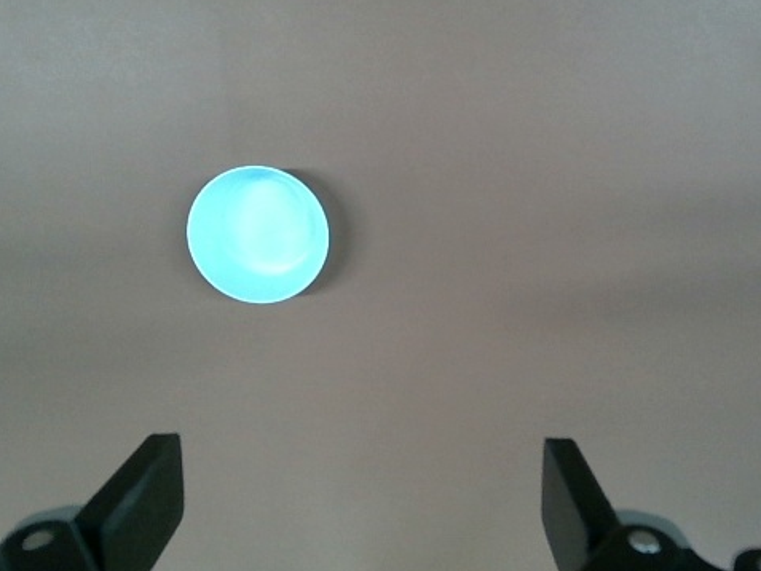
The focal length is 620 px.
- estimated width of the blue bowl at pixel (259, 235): 12 centimetres.
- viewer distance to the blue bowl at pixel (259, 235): 56 centimetres.
